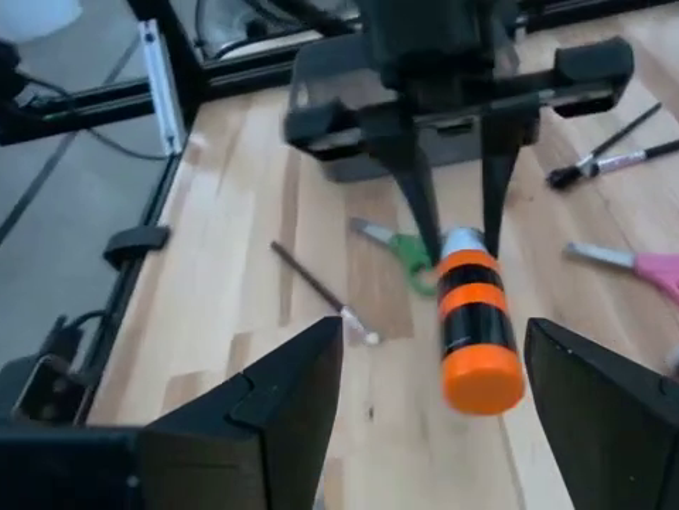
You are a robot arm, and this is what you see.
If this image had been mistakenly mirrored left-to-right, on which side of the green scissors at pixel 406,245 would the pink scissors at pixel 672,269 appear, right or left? left
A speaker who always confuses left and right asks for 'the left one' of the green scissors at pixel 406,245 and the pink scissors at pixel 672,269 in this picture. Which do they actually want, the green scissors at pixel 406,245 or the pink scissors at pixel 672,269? the pink scissors
